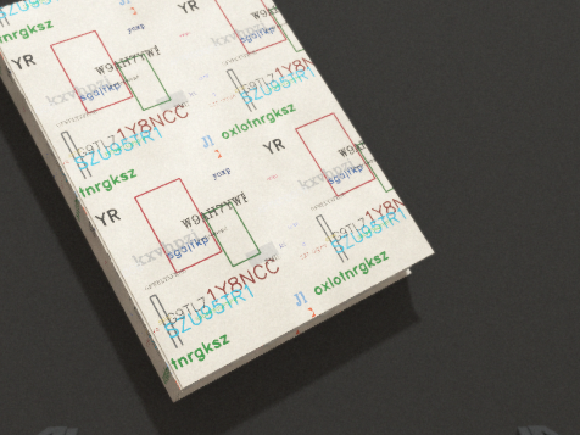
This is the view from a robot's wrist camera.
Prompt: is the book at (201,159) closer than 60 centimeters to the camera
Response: yes

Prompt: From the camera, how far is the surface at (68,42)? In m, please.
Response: 0.337 meters from the camera.

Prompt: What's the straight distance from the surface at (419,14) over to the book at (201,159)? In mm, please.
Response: They're about 166 millimeters apart.

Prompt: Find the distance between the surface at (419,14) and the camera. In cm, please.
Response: That's 42.5 centimeters.

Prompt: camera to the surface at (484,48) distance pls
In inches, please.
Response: The camera is 16.8 inches from the surface at (484,48).

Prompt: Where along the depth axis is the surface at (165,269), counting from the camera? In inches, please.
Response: 12.1 inches, roughly.

